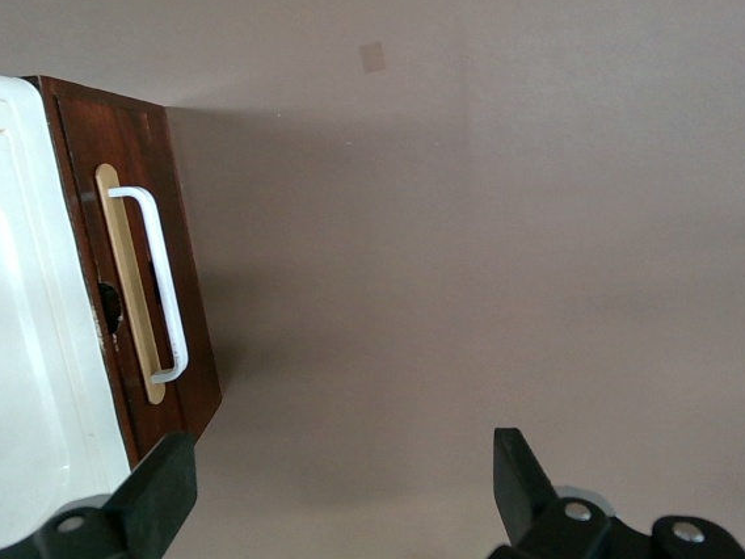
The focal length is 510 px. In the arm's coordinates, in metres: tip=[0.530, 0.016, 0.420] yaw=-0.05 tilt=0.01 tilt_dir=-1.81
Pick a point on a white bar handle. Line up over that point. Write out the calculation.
White bar handle: pixel (140, 194)
Where the gripper would land: (366, 231)
Error right in the picture ≈ -0.181 m
Error up in the picture ≈ 0.053 m
Picture right, in the arm's axes = (cos(yaw), sin(yaw)) = (cos(-0.05), sin(-0.05)) = (0.999, -0.050)
Picture up, in the arm's axes = (-sin(yaw), cos(yaw)) = (0.050, 0.999)
Move = error right × picture right + error up × picture up = -0.181 × (0.999, -0.050) + 0.053 × (0.050, 0.999) = (-0.178, 0.062) m
Target = tip + move = (0.530, 0.016) + (-0.178, 0.062) = (0.352, 0.078) m
Distance to move = √((-0.178)² + 0.062²) = 0.188 m
Lined up to begin with (within 0.02 m)? 0.188 ≥ 0.02, so no
